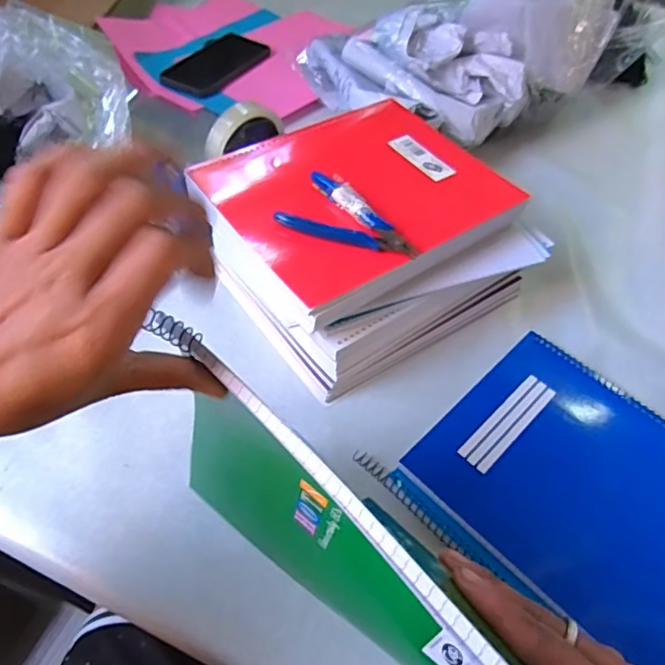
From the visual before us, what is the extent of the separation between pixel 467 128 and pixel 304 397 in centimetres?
38.7

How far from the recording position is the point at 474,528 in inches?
15.49

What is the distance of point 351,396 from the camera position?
0.47 m

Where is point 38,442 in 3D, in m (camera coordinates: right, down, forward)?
(-0.237, 0.089, 0.413)

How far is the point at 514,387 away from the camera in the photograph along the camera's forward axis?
0.47 meters

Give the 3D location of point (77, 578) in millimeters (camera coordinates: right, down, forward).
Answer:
(-178, 172, 356)

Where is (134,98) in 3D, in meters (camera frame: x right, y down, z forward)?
(-0.270, -0.318, 0.718)

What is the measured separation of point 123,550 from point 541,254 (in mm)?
430

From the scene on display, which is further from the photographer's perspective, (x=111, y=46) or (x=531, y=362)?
(x=111, y=46)

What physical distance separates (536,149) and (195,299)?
0.51 m

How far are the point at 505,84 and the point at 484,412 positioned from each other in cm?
41.5

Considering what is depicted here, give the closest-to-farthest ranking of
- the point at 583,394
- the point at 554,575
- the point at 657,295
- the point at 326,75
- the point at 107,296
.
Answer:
the point at 107,296 < the point at 554,575 < the point at 583,394 < the point at 657,295 < the point at 326,75

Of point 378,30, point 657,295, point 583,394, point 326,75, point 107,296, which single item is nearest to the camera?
point 107,296

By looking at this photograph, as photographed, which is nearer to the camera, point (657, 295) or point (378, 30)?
point (657, 295)

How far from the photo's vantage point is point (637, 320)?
55.6 cm

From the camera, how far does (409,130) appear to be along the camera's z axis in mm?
551

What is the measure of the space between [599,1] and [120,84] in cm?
58.5

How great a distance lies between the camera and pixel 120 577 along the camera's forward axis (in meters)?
0.36

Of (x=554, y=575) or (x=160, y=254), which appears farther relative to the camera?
(x=554, y=575)

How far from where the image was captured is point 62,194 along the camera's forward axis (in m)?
0.19

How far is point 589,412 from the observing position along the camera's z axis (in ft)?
1.50

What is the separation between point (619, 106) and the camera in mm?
798

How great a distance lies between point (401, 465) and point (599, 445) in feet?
0.55
